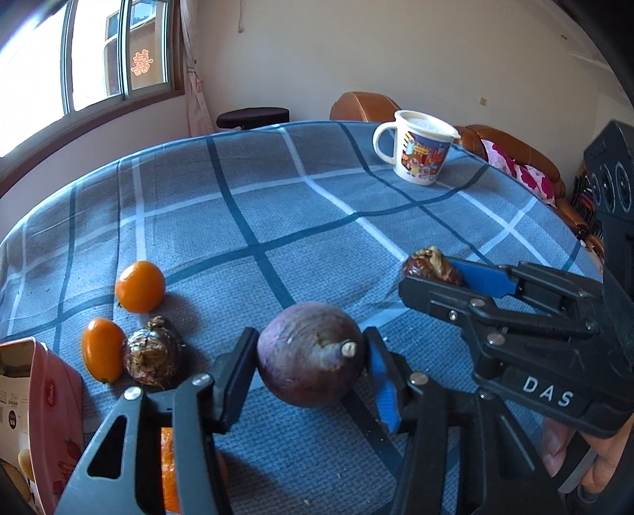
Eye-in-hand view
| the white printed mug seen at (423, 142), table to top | 9.2 cm |
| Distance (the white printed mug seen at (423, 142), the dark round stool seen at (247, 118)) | 172.9 cm |
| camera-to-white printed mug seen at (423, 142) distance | 26.8 cm |
